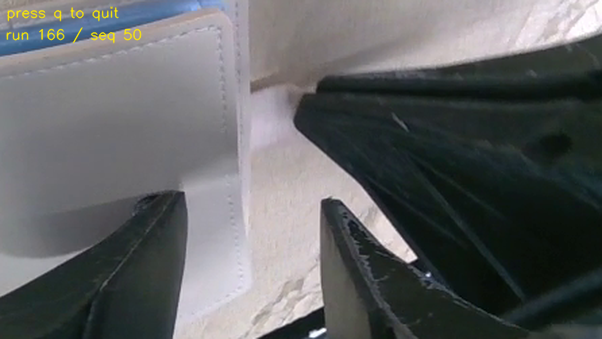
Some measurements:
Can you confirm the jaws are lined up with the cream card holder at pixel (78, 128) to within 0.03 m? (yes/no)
No

